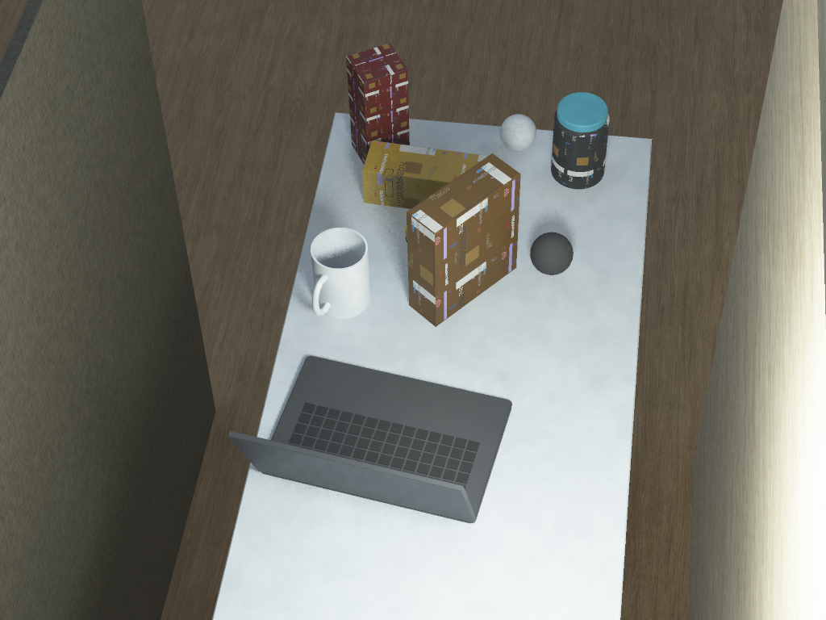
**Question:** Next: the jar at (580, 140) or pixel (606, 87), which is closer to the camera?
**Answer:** the jar at (580, 140)

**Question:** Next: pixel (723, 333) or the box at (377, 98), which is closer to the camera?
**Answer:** the box at (377, 98)

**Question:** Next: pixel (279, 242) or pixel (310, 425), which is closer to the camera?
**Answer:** pixel (310, 425)

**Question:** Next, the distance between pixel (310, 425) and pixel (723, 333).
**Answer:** about 3.2 feet

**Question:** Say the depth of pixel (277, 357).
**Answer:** about 8.2 feet

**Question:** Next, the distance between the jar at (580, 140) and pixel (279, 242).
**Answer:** about 4.6 feet

